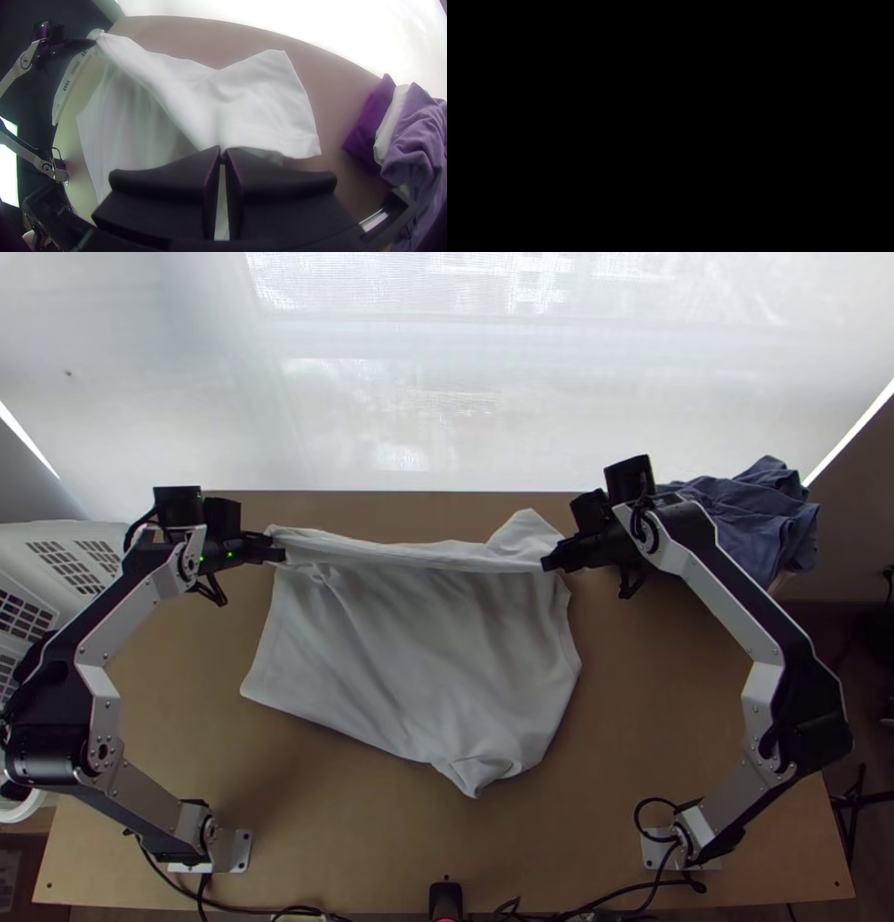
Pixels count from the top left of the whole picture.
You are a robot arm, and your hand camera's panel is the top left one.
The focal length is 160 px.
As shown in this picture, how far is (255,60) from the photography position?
9.64 inches

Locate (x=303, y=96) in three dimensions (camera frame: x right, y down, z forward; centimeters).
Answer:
(11.5, -1.5, 21.1)

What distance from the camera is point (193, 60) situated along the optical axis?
32.4cm

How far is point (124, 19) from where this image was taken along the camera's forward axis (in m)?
0.532

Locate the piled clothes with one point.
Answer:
[417, 131]

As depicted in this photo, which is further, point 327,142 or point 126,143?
point 126,143

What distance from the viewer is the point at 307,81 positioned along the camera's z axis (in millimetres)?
250

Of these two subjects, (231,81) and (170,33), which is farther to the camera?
(170,33)

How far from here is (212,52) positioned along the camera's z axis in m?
0.320

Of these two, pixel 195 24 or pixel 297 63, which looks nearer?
pixel 297 63

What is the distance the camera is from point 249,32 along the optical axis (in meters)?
0.317

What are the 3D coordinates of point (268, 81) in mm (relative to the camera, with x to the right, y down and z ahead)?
(66, -38, 229)

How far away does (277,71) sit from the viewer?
0.231m

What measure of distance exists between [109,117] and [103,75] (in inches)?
7.69

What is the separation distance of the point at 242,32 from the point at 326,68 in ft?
0.624

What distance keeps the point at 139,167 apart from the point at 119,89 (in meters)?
0.222

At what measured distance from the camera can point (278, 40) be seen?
11.56 inches
